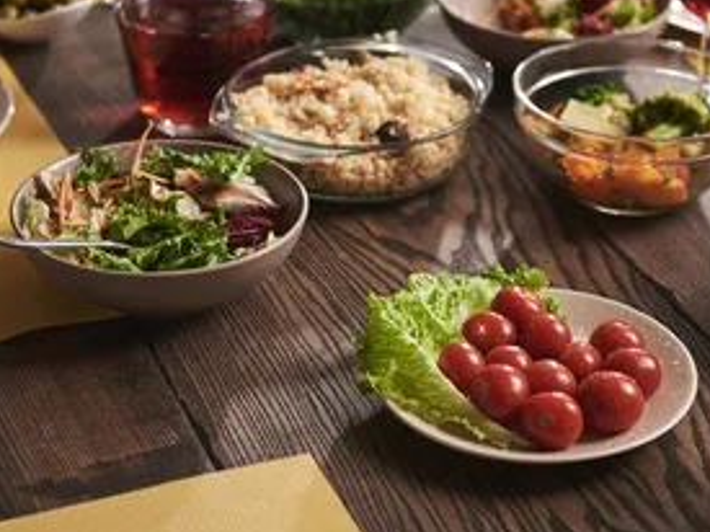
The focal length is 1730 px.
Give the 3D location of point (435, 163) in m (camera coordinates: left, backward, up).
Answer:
(-0.08, -1.65, 0.10)

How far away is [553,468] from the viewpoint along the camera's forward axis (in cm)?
127

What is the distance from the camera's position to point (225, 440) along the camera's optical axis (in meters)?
1.31

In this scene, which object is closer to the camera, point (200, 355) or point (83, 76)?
point (200, 355)

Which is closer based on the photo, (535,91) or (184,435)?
(184,435)

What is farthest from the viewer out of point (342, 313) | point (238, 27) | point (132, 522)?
point (238, 27)

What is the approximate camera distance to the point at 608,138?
160 centimetres

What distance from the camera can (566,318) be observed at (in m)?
1.43

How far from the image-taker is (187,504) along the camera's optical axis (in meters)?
1.23

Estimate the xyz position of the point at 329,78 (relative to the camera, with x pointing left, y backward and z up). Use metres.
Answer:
(0.03, -1.73, 0.19)

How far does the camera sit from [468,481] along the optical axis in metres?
1.26

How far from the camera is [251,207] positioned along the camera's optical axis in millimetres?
1533

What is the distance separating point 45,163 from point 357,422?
1.84 feet

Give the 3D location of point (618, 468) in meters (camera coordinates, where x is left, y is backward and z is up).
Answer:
(-0.19, -1.28, -0.15)

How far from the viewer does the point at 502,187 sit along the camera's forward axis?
1696 mm

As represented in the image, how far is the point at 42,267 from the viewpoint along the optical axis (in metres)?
1.45

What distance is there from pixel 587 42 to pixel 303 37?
345mm

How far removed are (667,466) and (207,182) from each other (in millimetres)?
505

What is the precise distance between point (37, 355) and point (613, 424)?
48 centimetres

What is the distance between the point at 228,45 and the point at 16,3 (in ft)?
1.21

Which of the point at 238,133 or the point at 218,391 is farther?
the point at 238,133

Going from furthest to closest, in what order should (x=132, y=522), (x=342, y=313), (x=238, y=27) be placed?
(x=238, y=27)
(x=342, y=313)
(x=132, y=522)

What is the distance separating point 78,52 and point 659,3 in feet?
2.19
